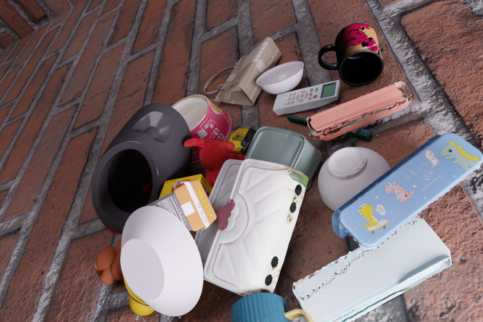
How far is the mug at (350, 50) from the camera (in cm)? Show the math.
Edges: (317, 57), (382, 57)
True size ≈ 12.9 cm
Size in pixels = 382 - 317 = 65 px
Focal length ≈ 410 px
Distance from the camera = focal length * true size / size in pixels = 410 * 12.9 / 65 = 81.4 cm
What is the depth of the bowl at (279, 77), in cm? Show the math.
Edges: (256, 82), (303, 66)
True size ≈ 11.2 cm
Size in pixels = sqrt((303 - 256)^2 + (82 - 66)^2) = 50 px
Distance from the camera = focal length * true size / size in pixels = 410 * 11.2 / 50 = 91.8 cm
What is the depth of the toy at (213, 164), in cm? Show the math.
Edges: (184, 141), (216, 178)
True size ≈ 9.4 cm
Size in pixels = sqrt((216 - 184)^2 + (178 - 141)^2) = 49 px
Distance from the camera = focal length * true size / size in pixels = 410 * 9.4 / 49 = 78.7 cm
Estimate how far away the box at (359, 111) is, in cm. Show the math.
Edges: (309, 132), (411, 91)
True size ≈ 19.5 cm
Size in pixels = sqrt((411 - 309)^2 + (132 - 91)^2) = 110 px
Distance from the camera = focal length * true size / size in pixels = 410 * 19.5 / 110 = 72.7 cm
